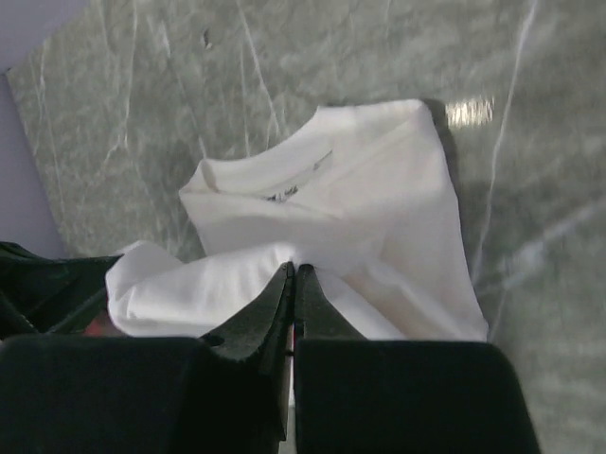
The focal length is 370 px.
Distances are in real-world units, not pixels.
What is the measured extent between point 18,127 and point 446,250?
0.76 metres

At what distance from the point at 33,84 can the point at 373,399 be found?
703 mm

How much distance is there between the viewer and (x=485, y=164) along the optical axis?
21.3 cm

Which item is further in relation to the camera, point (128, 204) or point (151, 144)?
point (128, 204)

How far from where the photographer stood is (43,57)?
0.51 meters

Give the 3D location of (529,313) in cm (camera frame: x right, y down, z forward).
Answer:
(13.1, 5.3, 22.1)

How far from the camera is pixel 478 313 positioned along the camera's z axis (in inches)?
9.26

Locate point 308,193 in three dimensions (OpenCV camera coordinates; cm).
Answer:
(-0.2, -2.4, 28.7)

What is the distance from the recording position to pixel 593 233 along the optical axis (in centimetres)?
19.1

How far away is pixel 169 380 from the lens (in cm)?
3.2

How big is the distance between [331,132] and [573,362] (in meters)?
0.21

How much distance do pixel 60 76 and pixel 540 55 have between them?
1.829 feet

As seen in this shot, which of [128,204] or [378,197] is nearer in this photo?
[378,197]

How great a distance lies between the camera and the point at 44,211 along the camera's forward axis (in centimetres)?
68.8

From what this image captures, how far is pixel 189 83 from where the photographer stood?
34.3 cm

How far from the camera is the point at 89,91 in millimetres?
457

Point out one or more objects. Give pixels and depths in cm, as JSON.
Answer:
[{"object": "white t-shirt", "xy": [379, 189], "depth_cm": 24.7}]

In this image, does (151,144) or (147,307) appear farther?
(151,144)
